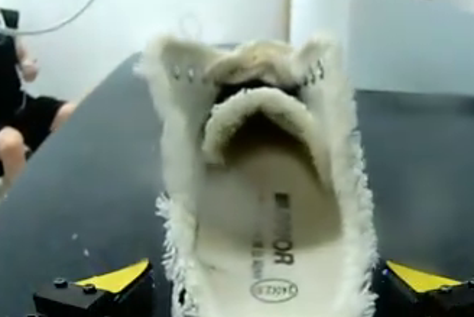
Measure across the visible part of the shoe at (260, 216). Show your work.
Actual span ≈ 7.2 cm
Opposite edges: (164, 227), (374, 204)
Span in the image = √((374 - 164)² + (227 - 204)²) = 211 px
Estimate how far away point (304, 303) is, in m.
0.096
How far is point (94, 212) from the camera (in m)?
0.173
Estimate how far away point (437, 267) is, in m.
0.141
